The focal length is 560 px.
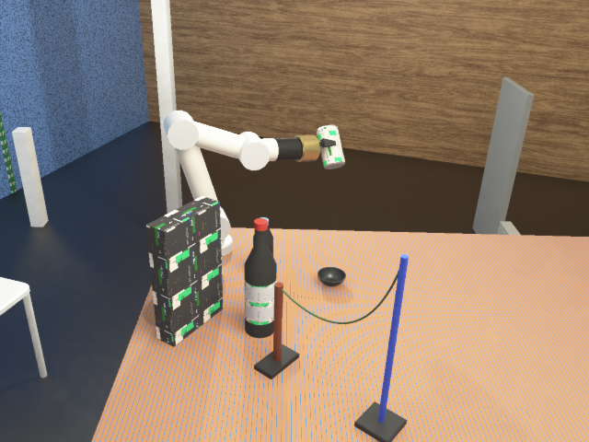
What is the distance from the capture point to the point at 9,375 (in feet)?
8.01

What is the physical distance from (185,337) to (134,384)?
179 millimetres

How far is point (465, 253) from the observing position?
5.823 ft

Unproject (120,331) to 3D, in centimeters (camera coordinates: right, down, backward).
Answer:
(-84.3, 53.6, -272.4)

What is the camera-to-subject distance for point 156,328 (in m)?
1.34

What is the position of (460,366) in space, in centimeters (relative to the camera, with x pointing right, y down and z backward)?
(38.6, 33.7, -131.0)

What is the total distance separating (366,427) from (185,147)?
850mm

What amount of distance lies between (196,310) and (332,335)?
34.0cm

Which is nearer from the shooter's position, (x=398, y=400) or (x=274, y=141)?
(x=398, y=400)

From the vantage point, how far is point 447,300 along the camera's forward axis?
5.062 feet

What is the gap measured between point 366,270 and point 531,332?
0.47 metres

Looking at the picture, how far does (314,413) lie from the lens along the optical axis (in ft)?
3.82

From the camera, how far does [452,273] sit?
167.0 centimetres

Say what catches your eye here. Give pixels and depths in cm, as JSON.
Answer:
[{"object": "box", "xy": [186, 268], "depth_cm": 129.0}, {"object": "bowl", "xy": [331, 276], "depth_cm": 161.8}, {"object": "can", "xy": [331, 152], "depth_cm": 168.0}, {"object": "bottle", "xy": [259, 284], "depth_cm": 130.3}]

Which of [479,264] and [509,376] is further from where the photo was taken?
[479,264]

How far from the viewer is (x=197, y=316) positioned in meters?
1.38

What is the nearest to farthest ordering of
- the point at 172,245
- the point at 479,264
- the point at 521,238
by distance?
1. the point at 172,245
2. the point at 479,264
3. the point at 521,238

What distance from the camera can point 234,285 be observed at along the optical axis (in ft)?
5.15
